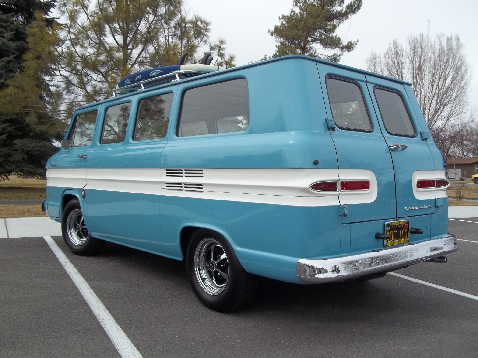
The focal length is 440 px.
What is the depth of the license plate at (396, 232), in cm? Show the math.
Opposite edges: (396, 220), (396, 244)
Real span: about 15.7 cm
Apparent span = 244 - 220 = 24 px
Distance from the camera = focal length * real span / apparent span = 440 * 15.7 / 24 = 287.8 cm
